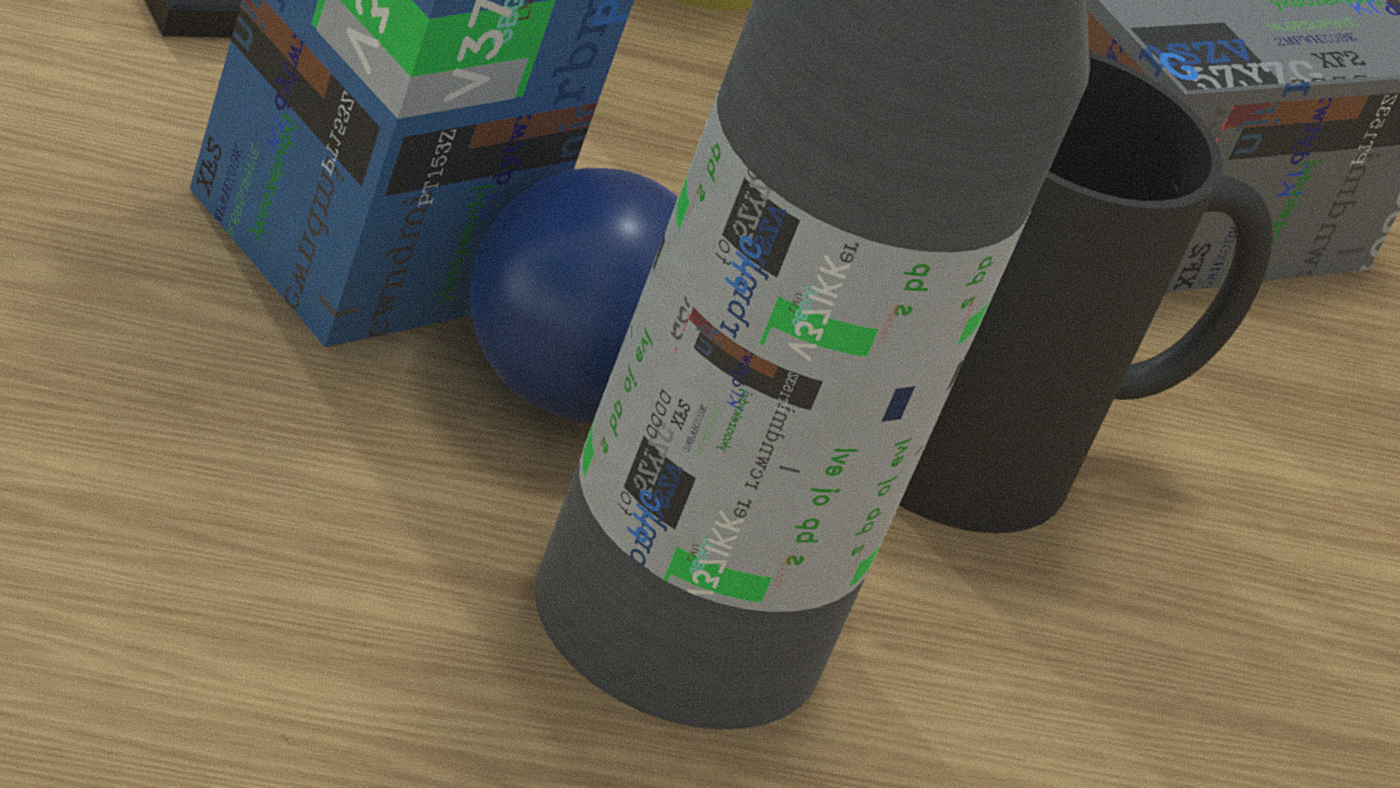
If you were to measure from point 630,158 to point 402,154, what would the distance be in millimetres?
158

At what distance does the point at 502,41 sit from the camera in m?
0.939

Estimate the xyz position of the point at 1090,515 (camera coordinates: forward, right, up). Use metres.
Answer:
(1.026, 0.107, -0.033)

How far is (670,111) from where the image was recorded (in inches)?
44.05

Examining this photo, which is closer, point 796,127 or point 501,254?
point 796,127

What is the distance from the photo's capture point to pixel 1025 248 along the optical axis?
94.9cm

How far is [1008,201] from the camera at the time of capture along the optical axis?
825 millimetres

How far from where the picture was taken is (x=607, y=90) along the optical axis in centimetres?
111.7

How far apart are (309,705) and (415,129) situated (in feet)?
0.513

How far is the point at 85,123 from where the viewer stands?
3.357 feet

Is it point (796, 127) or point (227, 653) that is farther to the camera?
point (227, 653)

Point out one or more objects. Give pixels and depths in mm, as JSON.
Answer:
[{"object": "ball", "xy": [566, 283], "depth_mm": 944}]

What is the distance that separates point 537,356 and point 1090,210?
0.475 feet

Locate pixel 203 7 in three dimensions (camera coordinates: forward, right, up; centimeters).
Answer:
(106.5, -14.2, 11.0)

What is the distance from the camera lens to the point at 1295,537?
3.438 ft

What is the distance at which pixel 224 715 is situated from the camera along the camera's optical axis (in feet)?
2.826

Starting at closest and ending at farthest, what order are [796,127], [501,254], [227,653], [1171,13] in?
[796,127]
[227,653]
[501,254]
[1171,13]

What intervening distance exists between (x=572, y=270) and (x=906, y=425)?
0.395 feet
